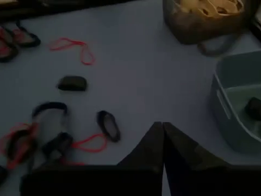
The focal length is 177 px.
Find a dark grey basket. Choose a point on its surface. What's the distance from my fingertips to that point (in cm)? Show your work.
Where the fingertips would meet: at (163, 128), depth ~ 10.9 cm
Dark grey basket: at (205, 20), depth ~ 37.7 cm
Ahead = object depth - fingertip depth = 37.7 - 10.9 = 26.8 cm
Right of the fingertips ~ 11.5 cm
Down from the fingertips ~ -18.8 cm
Straight-line distance = sqrt(ahead**2 + right**2 + down**2) = sqrt(26.8**2 + 11.5**2 + (-18.8)**2) = 34.7 cm
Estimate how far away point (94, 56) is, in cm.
39.3
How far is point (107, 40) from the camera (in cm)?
42.1
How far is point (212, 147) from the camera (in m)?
0.27
